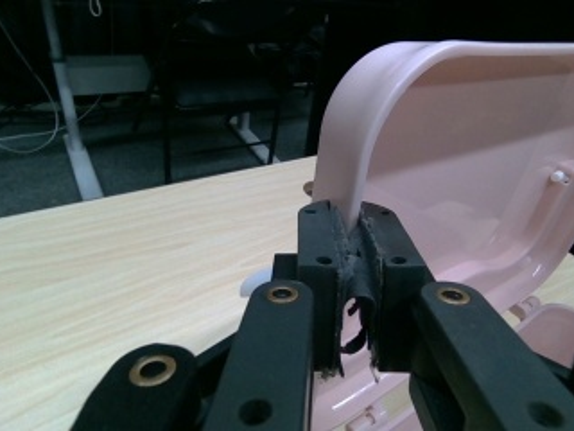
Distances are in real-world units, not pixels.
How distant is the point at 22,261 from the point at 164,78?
3.201 ft

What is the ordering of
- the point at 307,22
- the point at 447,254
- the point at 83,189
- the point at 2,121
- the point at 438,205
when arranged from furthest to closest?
1. the point at 2,121
2. the point at 83,189
3. the point at 307,22
4. the point at 447,254
5. the point at 438,205

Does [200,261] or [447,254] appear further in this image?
[200,261]

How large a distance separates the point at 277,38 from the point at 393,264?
130.3 centimetres

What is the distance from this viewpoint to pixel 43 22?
149.2 centimetres

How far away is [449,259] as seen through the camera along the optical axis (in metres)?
0.223

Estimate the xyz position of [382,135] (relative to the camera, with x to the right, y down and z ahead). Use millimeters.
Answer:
(35, -29, 140)

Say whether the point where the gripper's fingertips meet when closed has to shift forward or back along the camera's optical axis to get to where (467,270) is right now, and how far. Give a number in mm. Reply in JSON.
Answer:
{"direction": "forward", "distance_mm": 122}

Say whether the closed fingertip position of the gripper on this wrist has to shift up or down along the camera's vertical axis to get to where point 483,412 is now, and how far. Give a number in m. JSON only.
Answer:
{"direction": "down", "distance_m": 0.018}

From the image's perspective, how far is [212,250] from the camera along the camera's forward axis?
43.5 centimetres

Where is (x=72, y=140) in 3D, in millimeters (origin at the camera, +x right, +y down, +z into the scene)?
(-855, -298, 1604)

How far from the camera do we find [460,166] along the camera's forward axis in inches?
7.14

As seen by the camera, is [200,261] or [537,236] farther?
[200,261]

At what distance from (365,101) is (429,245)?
0.421 feet

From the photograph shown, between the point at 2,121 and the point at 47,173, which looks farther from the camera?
the point at 2,121

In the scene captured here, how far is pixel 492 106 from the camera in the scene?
0.561 feet

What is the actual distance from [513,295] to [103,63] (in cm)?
164.5

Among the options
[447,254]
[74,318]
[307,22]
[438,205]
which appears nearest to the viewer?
[438,205]

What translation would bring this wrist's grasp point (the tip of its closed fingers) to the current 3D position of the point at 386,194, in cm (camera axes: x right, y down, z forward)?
(2.6, -1.6, 5.0)

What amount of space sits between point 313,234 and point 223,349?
0.034 m

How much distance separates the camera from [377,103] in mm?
91

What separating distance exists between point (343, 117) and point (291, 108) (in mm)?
2329

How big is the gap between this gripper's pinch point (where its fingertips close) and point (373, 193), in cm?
5.3

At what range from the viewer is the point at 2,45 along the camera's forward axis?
1.564 meters

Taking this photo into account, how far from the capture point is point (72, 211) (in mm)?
456

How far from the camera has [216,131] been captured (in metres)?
2.012

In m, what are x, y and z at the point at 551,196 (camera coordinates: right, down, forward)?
(0.163, -0.012, 0.230)
